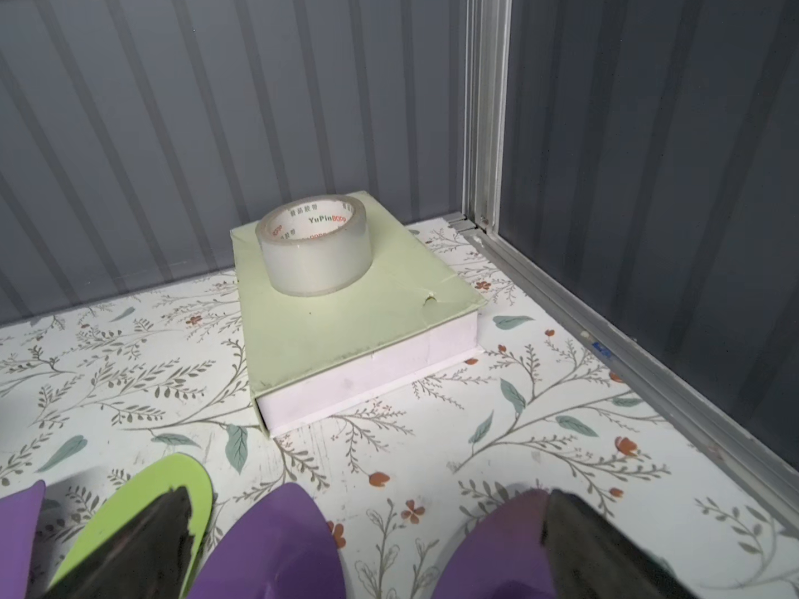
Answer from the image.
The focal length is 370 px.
- Tell me the distance from the viewpoint to the purple shovel at pixel (267, 592). [meters]
- 0.165 metres.
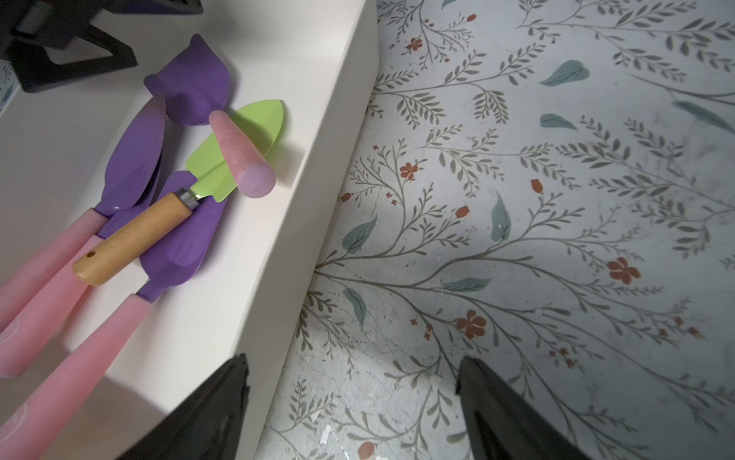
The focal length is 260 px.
- Tell me the distance from the viewpoint to the purple shovel at pixel (172, 261). [meters]
- 0.199 metres.
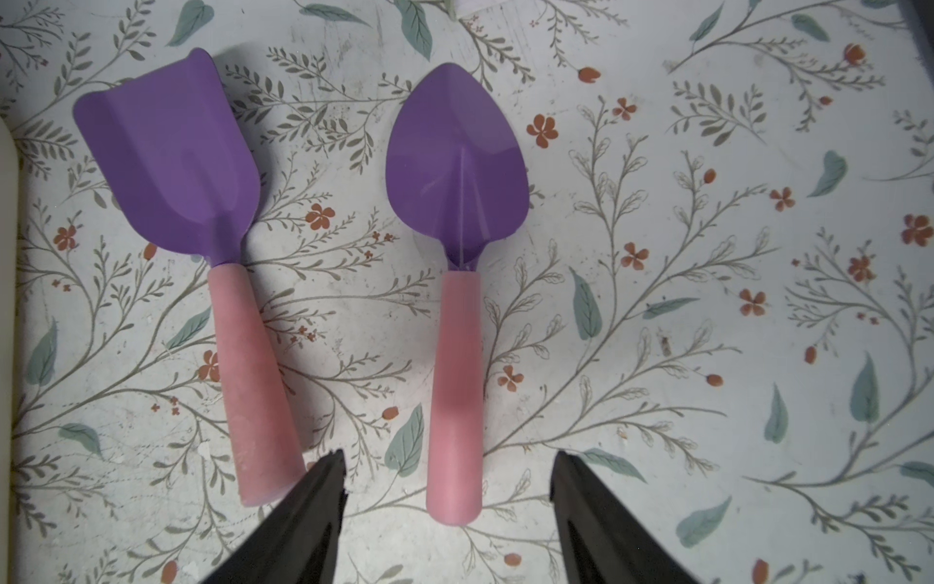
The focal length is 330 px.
- Tell me the distance from the viewpoint to the purple shovel at pixel (157, 126). [meters]
- 0.166 metres.
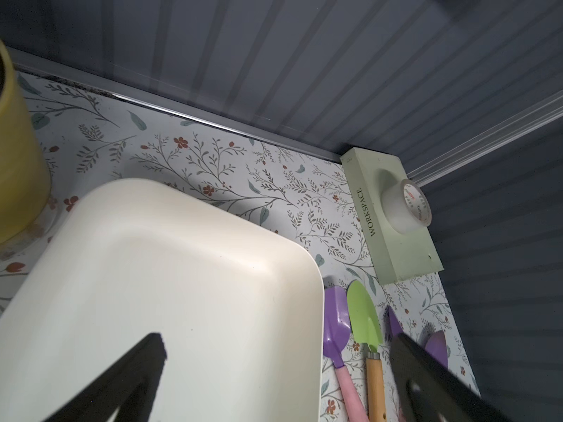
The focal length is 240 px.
- Tell me the distance from the viewpoint to the green trowel at pixel (366, 330). [meters]
- 0.383 metres.
